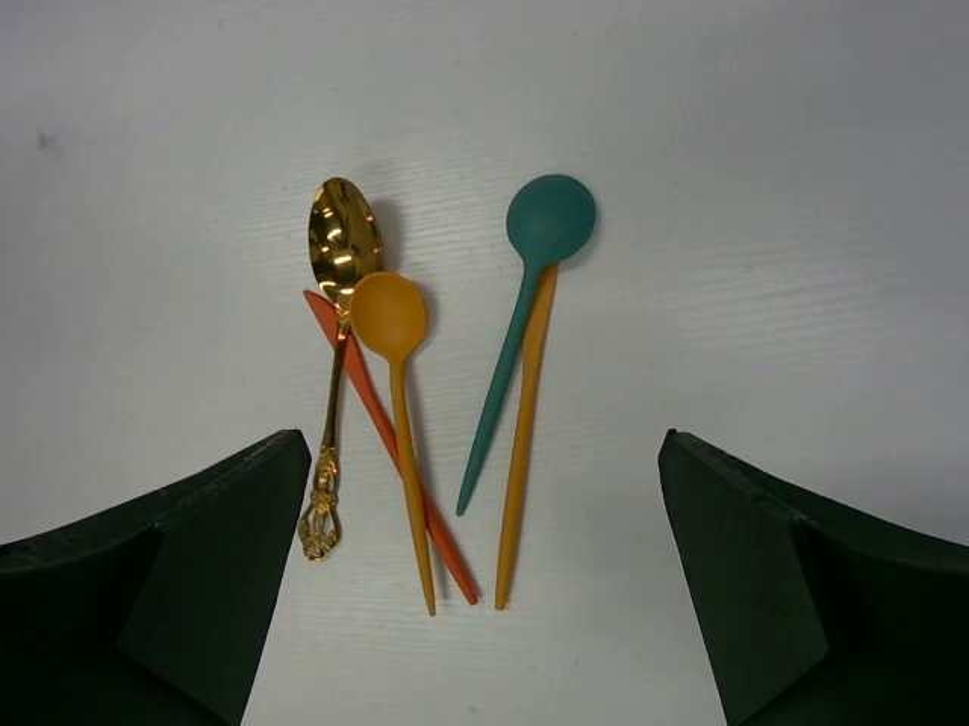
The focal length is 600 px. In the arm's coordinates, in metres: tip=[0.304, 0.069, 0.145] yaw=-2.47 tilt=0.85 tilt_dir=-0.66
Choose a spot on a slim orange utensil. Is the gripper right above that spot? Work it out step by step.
Slim orange utensil: at (533, 347)
Going straight down, the gripper lands at: (561, 392)
Offset right in the image ≈ -0.013 m
Offset up in the image ≈ 0.023 m
Image right, in the arm's axes = (cos(yaw), sin(yaw)) = (cos(-2.47), sin(-2.47)) = (-0.783, -0.622)
Image up, in the arm's axes = (-sin(yaw), cos(yaw)) = (0.622, -0.783)
Move = offset right × image right + offset up × image up = -0.013 × (-0.783, -0.622) + 0.023 × (0.622, -0.783) = (0.024, -0.010) m
Goal = tip + move = (0.304, 0.069) + (0.024, -0.010) = (0.328, 0.059) m
Length of the move = √(0.024² + (-0.010)²) = 0.026 m
Lined up (within 0.02 m)? 0.026 ≥ 0.02, so no
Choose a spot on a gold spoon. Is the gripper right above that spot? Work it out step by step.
Gold spoon: at (344, 233)
Going straight down, the gripper lands at: (561, 392)
Offset right in the image ≈ -0.101 m
Offset up in the image ≈ 0.078 m
Image right, in the arm's axes = (cos(yaw), sin(yaw)) = (cos(-2.47), sin(-2.47)) = (-0.783, -0.622)
Image up, in the arm's axes = (-sin(yaw), cos(yaw)) = (0.622, -0.783)
Move = offset right × image right + offset up × image up = -0.101 × (-0.783, -0.622) + 0.078 × (0.622, -0.783) = (0.128, 0.002) m
Goal = tip + move = (0.304, 0.069) + (0.128, 0.002) = (0.432, 0.071) m
Length of the move = √(0.128² + 0.002²) = 0.128 m
Lined up (within 0.02 m)? 0.128 ≥ 0.02, so no
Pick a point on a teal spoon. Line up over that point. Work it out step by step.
Teal spoon: at (550, 223)
Going straight down, the gripper lands at: (561, 392)
Offset right in the image ≈ -0.004 m
Offset up in the image ≈ 0.081 m
Image right, in the arm's axes = (cos(yaw), sin(yaw)) = (cos(-2.47), sin(-2.47)) = (-0.783, -0.622)
Image up, in the arm's axes = (-sin(yaw), cos(yaw)) = (0.622, -0.783)
Move = offset right × image right + offset up × image up = -0.004 × (-0.783, -0.622) + 0.081 × (0.622, -0.783) = (0.054, -0.061) m
Goal = tip + move = (0.304, 0.069) + (0.054, -0.061) = (0.358, 0.008) m
Length of the move = √(0.054² + (-0.061)²) = 0.081 m
Lined up before the move (within 0.02 m)? 0.081 ≥ 0.02, so no
